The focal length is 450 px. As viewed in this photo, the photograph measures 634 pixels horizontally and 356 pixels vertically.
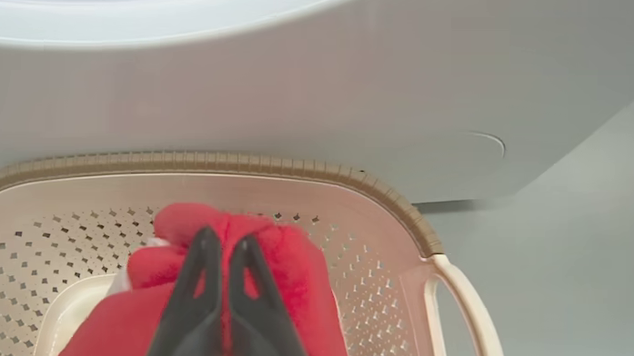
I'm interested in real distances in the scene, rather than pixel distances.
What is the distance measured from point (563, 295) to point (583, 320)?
0.021 meters

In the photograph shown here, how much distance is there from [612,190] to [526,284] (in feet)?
0.445

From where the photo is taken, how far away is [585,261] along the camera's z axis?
0.370 metres

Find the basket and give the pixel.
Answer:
[174, 162]

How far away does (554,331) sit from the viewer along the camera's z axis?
0.334 metres

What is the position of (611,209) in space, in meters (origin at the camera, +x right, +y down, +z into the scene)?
(0.230, 0.025, 0.404)

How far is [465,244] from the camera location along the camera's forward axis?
33.1 cm

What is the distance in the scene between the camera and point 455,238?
1.086ft

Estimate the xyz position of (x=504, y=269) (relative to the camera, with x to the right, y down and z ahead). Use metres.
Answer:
(0.126, 0.063, 0.337)

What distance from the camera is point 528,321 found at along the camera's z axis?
0.328 metres

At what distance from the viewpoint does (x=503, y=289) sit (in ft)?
1.080

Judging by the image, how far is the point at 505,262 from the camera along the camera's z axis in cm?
33.9

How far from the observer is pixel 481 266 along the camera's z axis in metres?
0.330
